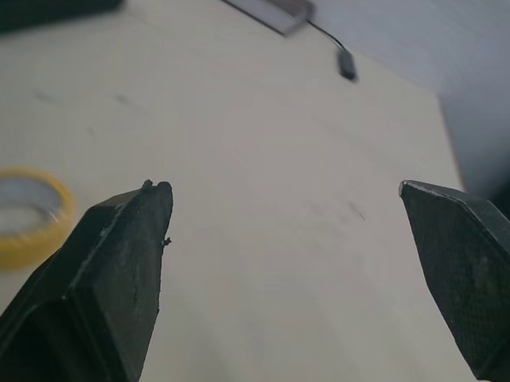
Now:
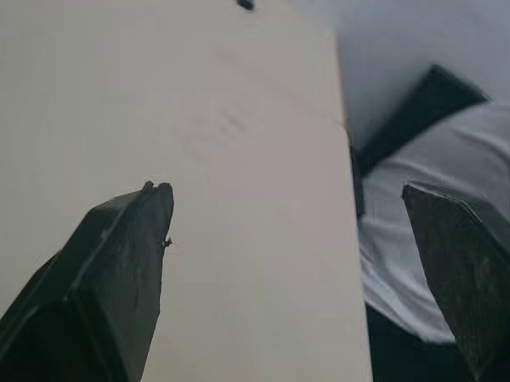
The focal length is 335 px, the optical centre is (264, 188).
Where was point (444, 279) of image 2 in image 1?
on the gripper
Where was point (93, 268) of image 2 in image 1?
on the gripper
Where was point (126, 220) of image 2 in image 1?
on the gripper
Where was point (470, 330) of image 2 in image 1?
on the gripper
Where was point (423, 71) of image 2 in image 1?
out of view
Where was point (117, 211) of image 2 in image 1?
on the gripper
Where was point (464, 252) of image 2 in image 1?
on the gripper
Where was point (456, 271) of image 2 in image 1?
on the gripper
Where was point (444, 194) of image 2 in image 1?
on the gripper
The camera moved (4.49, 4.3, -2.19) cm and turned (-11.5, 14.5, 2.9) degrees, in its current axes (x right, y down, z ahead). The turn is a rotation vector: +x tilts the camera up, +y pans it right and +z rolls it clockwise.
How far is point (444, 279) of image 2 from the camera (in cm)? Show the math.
Match in image 1: it moves with the camera, so can't triangulate
Depth ≈ 7.9 cm
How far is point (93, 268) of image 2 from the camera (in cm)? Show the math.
Match in image 1: it moves with the camera, so can't triangulate
Depth ≈ 5.7 cm
